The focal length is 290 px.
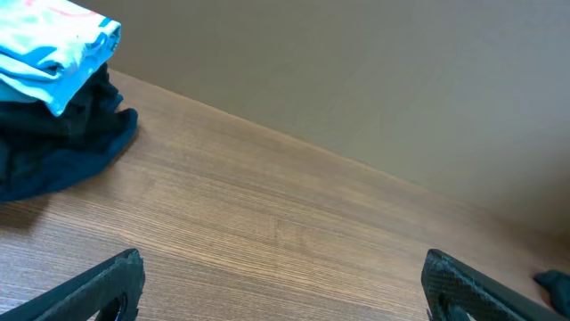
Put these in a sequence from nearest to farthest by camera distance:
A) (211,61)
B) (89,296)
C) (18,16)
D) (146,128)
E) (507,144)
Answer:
(89,296) < (18,16) < (146,128) < (211,61) < (507,144)

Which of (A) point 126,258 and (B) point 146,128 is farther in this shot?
(B) point 146,128

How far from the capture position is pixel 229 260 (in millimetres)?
304

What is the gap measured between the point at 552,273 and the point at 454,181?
0.252m

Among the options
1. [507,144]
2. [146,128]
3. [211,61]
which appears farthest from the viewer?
[507,144]

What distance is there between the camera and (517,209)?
2.526 feet

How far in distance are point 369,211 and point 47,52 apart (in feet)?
1.567

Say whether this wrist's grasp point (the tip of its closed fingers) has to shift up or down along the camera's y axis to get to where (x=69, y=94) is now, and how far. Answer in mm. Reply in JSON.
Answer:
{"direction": "up", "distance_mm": 96}

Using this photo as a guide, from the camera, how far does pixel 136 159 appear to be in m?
0.375

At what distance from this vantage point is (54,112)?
251 millimetres

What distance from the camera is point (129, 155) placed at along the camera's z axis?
375 mm

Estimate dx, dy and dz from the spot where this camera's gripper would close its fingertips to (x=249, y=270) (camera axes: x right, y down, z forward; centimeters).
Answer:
(-3.7, 8.2, 20.9)

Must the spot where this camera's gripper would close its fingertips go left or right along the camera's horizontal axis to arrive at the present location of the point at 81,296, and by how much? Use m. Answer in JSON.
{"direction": "left", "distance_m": 0.047}

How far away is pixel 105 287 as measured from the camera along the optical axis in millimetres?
76

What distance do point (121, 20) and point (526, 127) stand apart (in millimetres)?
866

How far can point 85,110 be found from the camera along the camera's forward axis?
319 millimetres

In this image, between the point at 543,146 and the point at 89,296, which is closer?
the point at 89,296

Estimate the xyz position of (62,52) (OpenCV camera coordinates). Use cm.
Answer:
(-20.4, -10.0, 26.2)

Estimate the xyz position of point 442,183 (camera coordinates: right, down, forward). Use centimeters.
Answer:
(39.2, 5.6, 71.9)

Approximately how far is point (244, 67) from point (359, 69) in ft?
0.744

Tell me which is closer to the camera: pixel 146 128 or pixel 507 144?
pixel 146 128

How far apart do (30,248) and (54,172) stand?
0.258 feet

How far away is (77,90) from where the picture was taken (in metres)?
0.280

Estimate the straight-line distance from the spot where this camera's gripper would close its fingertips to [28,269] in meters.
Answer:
0.239

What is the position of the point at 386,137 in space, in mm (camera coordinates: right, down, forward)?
(229, -52, 650)

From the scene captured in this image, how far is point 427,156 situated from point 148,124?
1.953 ft

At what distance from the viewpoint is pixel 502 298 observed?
6.3 centimetres
